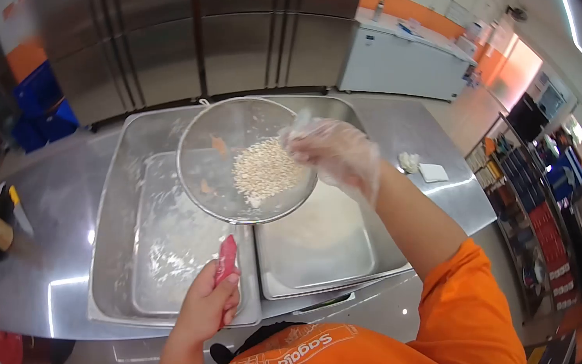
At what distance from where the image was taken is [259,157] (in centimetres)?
41.2

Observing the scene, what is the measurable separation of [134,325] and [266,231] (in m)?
0.366

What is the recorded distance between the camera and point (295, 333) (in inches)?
13.54

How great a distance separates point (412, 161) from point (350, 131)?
59.9 cm

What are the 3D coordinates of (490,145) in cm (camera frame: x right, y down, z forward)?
(189.1, -40.0, 167.2)

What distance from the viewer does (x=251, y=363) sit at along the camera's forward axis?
24.1cm

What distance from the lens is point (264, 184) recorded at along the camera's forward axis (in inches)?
15.55

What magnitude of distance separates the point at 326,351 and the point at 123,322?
0.323m

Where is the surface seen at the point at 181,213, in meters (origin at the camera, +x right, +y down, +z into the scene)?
(-0.278, 0.075, 0.563)

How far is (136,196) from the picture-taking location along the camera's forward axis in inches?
21.34

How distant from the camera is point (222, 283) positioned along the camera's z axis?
26.2cm

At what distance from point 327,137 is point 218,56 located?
5.568 ft

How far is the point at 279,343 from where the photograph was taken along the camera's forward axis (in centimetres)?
35.3

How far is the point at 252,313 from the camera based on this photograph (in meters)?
0.338

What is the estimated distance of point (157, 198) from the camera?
0.571m

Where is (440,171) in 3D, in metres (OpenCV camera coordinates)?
(0.573, -0.053, 0.792)
